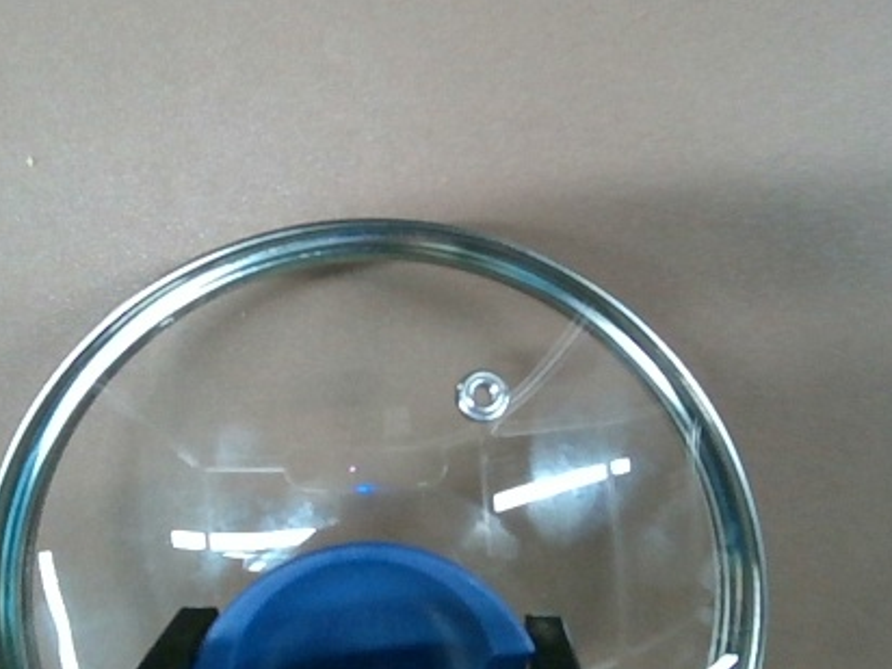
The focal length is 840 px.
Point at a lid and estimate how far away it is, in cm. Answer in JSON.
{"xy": [360, 379], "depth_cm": 20.7}
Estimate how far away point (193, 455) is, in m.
0.209
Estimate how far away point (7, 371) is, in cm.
22.5
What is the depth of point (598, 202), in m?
0.216
